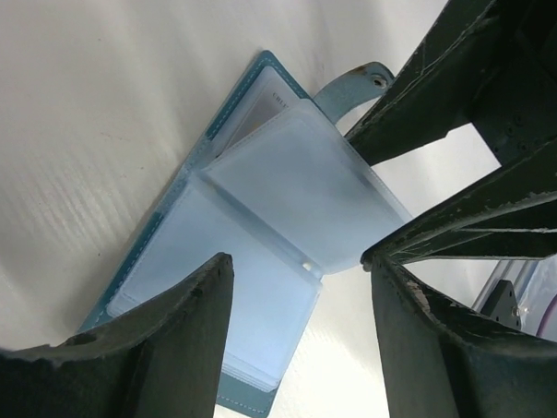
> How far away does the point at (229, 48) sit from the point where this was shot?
0.194 metres
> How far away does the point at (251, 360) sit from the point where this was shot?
0.190 metres
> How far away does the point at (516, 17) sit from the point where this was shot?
0.131 metres
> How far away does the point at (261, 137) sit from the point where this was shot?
0.153 metres
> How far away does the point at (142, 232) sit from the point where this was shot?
0.165 metres
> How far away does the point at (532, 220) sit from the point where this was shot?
0.134 metres
